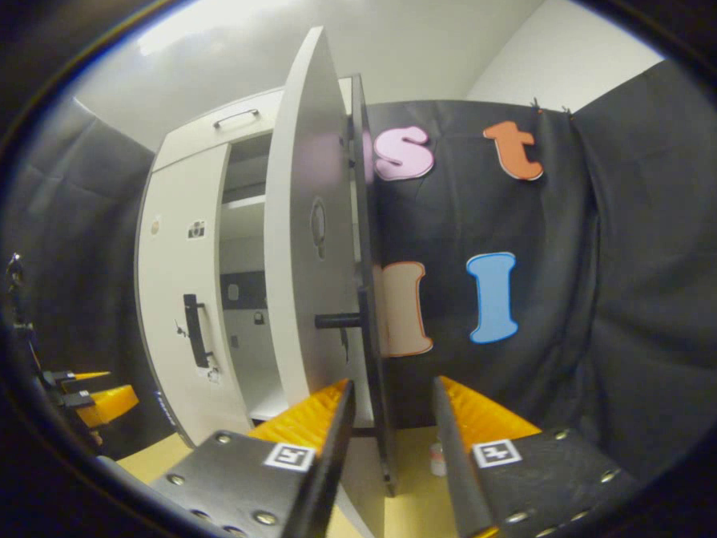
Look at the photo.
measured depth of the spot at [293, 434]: 81 mm
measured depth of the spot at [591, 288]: 591 mm
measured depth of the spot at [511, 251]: 693 mm
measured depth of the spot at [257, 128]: 431 mm
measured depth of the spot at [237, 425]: 396 mm
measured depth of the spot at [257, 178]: 673 mm
